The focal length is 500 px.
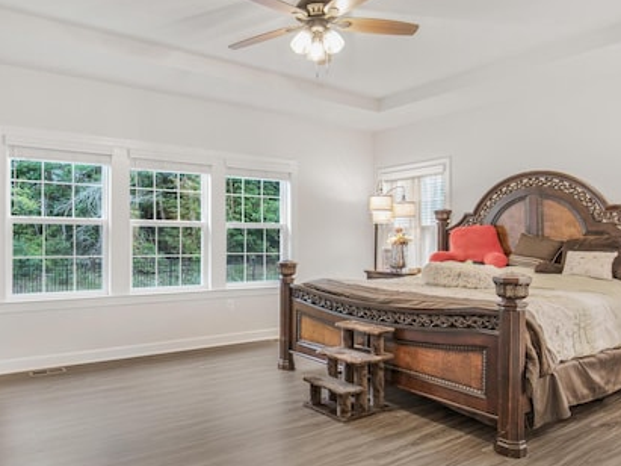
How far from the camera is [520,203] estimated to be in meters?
5.37

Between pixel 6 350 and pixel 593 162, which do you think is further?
pixel 593 162

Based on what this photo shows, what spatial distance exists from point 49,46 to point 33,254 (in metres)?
1.83

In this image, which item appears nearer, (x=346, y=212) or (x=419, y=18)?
(x=419, y=18)

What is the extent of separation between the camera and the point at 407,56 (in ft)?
15.2

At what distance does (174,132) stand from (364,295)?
2.71m

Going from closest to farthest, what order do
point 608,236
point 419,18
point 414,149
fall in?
point 419,18
point 608,236
point 414,149

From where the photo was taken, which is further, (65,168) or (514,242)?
(514,242)

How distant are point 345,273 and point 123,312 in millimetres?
3024

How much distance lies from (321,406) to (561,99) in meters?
3.81

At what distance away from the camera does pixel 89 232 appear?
4.61m

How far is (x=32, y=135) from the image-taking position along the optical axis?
13.8 feet

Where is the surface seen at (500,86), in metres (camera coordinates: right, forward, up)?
(1.82, 5.10, 1.41)

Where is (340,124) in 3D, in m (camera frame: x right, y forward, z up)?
(0.36, 6.49, 1.38)

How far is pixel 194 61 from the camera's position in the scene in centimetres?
437

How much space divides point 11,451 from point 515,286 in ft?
9.55

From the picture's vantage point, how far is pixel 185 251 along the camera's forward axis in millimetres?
5277

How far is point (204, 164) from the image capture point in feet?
17.5

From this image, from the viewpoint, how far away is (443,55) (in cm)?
463

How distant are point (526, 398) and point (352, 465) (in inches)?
41.3

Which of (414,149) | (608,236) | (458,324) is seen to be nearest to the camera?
(458,324)

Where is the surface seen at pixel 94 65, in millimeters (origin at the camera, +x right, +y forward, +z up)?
(-1894, 4178, 1462)

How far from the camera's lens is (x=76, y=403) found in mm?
3384
